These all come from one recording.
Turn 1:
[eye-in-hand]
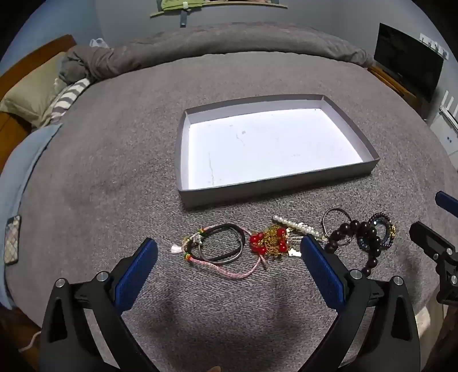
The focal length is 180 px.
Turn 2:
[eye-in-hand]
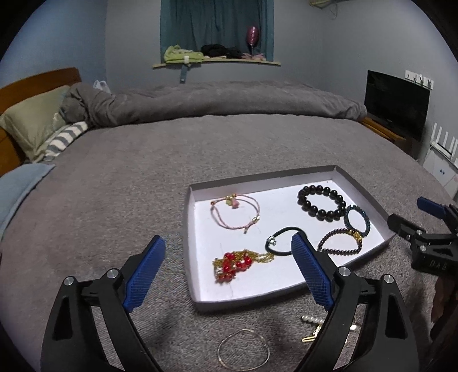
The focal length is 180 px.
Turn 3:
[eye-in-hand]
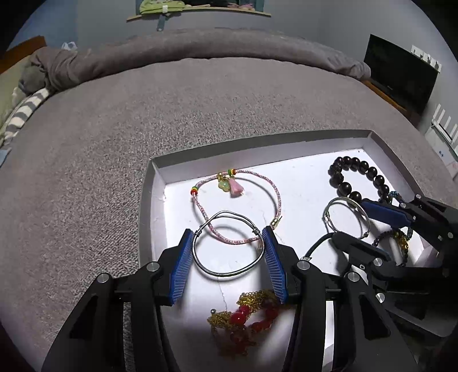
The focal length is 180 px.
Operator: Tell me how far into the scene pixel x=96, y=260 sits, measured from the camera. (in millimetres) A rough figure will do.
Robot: roughly 107 mm
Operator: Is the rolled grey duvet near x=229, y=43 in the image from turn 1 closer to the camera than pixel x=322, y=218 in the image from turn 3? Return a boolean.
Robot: false
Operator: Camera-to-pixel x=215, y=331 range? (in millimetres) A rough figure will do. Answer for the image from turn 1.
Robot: roughly 135 mm
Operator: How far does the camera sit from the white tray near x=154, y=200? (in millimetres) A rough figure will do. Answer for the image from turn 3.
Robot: roughly 131 mm
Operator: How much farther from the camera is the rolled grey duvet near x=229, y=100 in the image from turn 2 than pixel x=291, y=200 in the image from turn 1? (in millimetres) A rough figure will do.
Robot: 494 mm
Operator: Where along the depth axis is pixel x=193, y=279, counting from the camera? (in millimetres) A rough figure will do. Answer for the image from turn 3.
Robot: roughly 110 mm
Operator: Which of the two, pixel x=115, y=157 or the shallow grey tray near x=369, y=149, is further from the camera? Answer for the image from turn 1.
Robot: pixel x=115, y=157
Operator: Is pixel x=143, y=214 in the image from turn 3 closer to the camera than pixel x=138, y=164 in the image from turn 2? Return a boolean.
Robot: true
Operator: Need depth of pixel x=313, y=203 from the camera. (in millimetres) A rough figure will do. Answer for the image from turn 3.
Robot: roughly 152 mm
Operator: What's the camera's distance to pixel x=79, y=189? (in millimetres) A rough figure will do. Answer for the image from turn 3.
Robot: roughly 148 mm
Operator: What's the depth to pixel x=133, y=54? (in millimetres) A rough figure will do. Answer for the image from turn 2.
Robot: roughly 1440 mm
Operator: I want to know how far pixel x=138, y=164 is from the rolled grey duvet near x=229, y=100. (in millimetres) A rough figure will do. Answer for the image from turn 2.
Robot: roughly 499 mm
